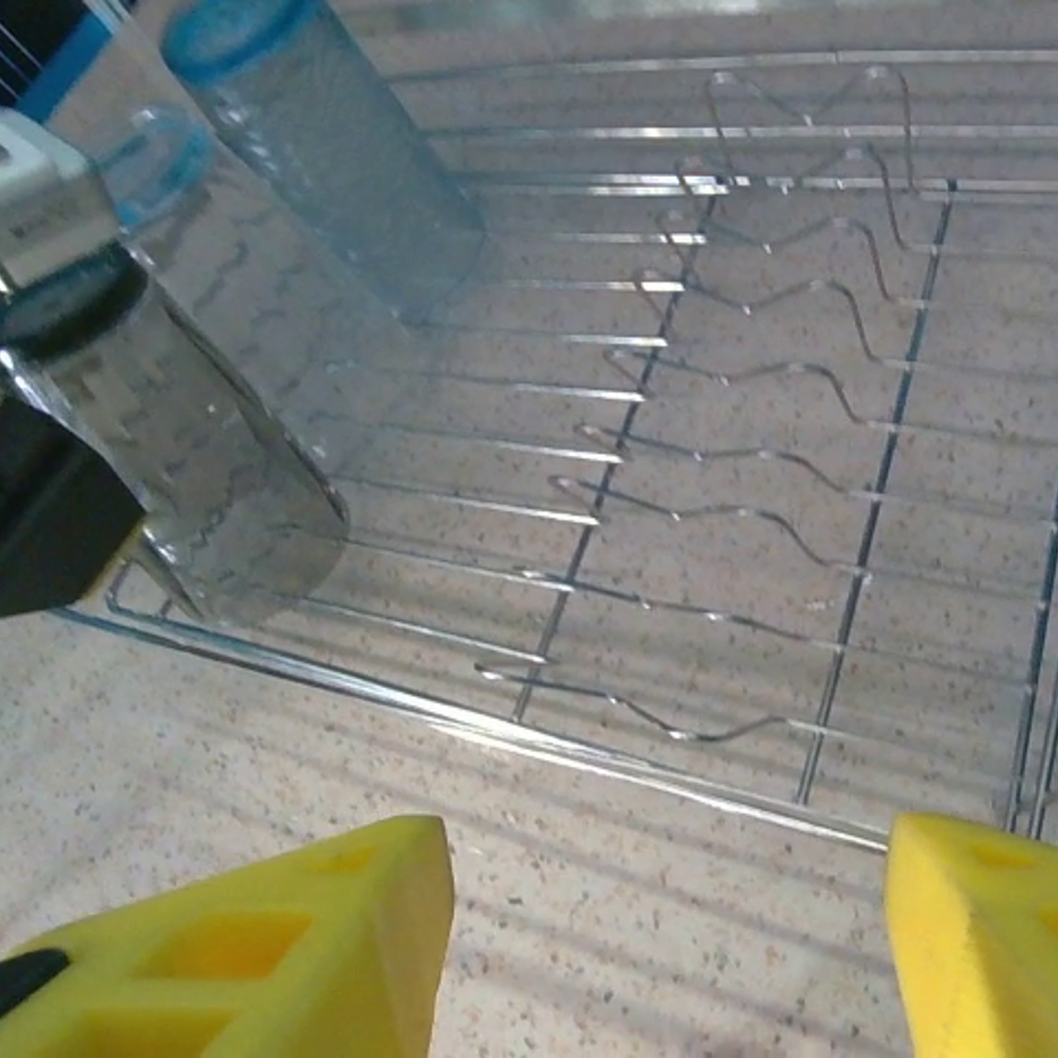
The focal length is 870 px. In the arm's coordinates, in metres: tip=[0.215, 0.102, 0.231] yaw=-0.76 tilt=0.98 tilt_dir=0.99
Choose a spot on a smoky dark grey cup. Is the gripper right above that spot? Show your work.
Smoky dark grey cup: at (168, 441)
Where the gripper would land: (839, 955)
Error right in the image ≈ -0.206 m
Error up in the image ≈ 0.162 m
Image right, in the arm's axes = (cos(yaw), sin(yaw)) = (cos(-0.76), sin(-0.76)) = (0.725, -0.689)
Image up, in the arm's axes = (-sin(yaw), cos(yaw)) = (0.689, 0.725)
Move = error right × image right + error up × image up = -0.206 × (0.725, -0.689) + 0.162 × (0.689, 0.725) = (-0.038, 0.259) m
Goal = tip + move = (0.215, 0.102) + (-0.038, 0.259) = (0.177, 0.361) m
Distance to move = √((-0.038)² + 0.259²) = 0.262 m
Lined up (within 0.02 m)? 0.262 ≥ 0.02, so no
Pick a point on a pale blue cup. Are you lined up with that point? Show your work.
Pale blue cup: at (331, 155)
Where the gripper would land: (839, 955)
Error right in the image ≈ -0.169 m
Error up in the image ≈ 0.303 m
Image right, in the arm's axes = (cos(yaw), sin(yaw)) = (cos(-0.76), sin(-0.76)) = (0.725, -0.689)
Image up, in the arm's axes = (-sin(yaw), cos(yaw)) = (0.689, 0.725)
Move = error right × image right + error up × image up = -0.169 × (0.725, -0.689) + 0.303 × (0.689, 0.725) = (0.086, 0.336) m
Goal = tip + move = (0.215, 0.102) + (0.086, 0.336) = (0.301, 0.438) m
Distance to move = √(0.086² + 0.336²) = 0.347 m
Lined up (within 0.02 m)? 0.347 ≥ 0.02, so no
